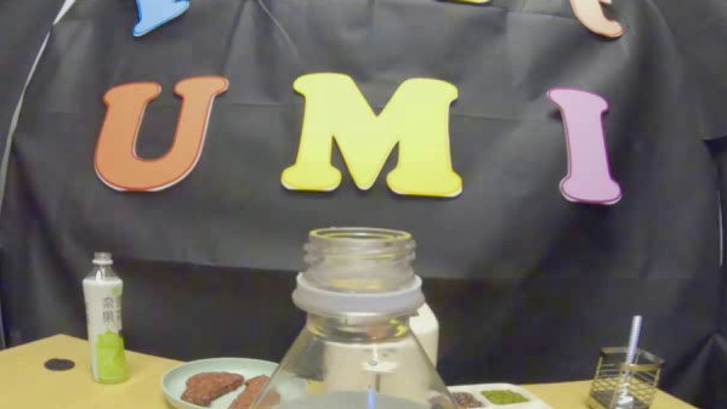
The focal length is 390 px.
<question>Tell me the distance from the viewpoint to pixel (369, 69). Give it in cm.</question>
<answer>It's 77.9 centimeters away.</answer>
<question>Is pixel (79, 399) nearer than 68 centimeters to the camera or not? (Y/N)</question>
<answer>Y</answer>
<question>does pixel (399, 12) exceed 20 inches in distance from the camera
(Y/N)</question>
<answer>Y</answer>
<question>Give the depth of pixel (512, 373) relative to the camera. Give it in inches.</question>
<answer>Roughly 24.6 inches from the viewpoint.</answer>
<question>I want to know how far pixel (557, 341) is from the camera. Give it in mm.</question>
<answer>It's roughly 636 millimeters from the lens.</answer>
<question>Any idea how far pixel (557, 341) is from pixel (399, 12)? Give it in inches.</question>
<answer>It comes to 34.9 inches.</answer>
